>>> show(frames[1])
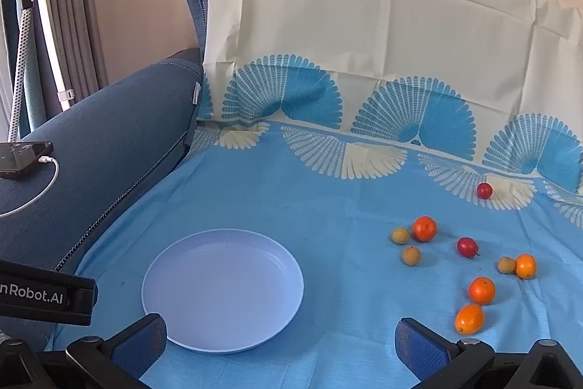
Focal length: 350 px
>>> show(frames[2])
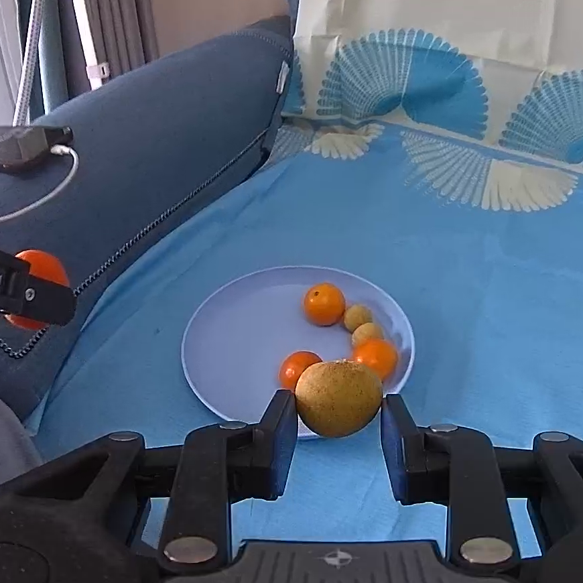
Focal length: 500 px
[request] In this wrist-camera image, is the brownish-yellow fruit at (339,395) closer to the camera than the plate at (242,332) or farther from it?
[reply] closer
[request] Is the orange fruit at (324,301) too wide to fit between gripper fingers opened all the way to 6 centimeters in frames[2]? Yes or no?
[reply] no
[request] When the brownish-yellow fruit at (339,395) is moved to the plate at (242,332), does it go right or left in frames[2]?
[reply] left
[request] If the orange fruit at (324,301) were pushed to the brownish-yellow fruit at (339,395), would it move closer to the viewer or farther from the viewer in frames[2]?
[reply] closer
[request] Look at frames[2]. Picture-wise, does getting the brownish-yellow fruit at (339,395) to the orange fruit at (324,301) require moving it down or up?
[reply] up
